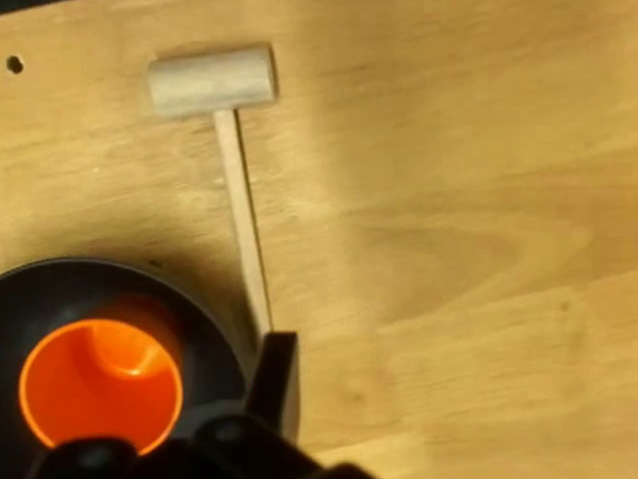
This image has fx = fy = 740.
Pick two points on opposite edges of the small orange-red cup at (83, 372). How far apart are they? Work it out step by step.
Real span ≈ 8.3 cm
Edge pixels: (23, 368), (180, 380)
Span in pixels = √((180 − 23)² + (380 − 368)²) = 157 px
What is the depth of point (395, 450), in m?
0.492
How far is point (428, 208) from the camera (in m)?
0.444
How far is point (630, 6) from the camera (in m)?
0.421
